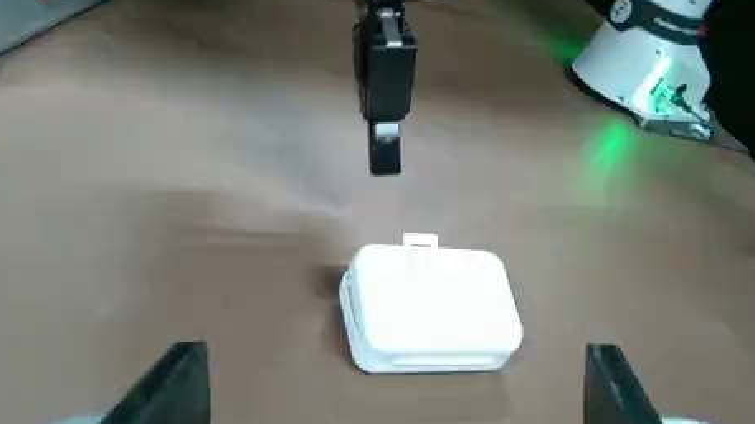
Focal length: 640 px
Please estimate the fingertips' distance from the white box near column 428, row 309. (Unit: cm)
The white box near column 428, row 309 sits 24.1cm from the gripper's fingertips.
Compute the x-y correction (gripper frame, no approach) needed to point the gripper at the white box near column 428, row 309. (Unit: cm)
To center the white box near column 428, row 309 on the tool axis, the gripper moves 0.1cm right and 7.9cm down.
